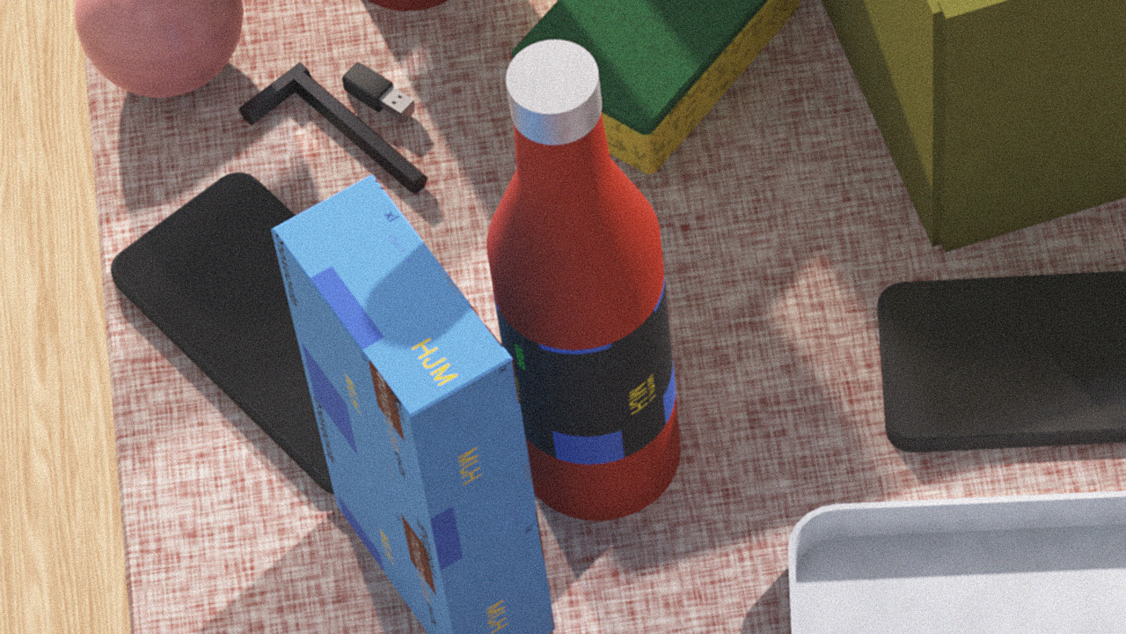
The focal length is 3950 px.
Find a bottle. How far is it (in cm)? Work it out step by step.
Position in the image: (581, 298)
Edges: (494, 293), (663, 267)
Size in pixels = sqrt((663 - 494)^2 + (293 - 267)^2) = 171 px
Actual size ≈ 5.9 cm
Depth = focal length * actual size / size in pixels = 3950 * 5.9 / 171 = 136.3 cm
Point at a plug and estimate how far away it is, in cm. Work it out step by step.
Position in the image: (376, 92)
Edges: (346, 72), (412, 114)
Size in pixels = sqrt((412 - 346)^2 + (114 - 72)^2) = 78 px
Actual size ≈ 3.2 cm
Depth = focal length * actual size / size in pixels = 3950 * 3.2 / 78 = 162.1 cm
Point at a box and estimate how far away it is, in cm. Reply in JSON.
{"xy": [415, 416], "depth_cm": 127.2}
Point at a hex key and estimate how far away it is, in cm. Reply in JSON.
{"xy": [338, 118], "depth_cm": 155.5}
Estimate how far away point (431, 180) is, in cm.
154.5
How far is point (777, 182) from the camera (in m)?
1.532
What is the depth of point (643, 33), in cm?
153.6
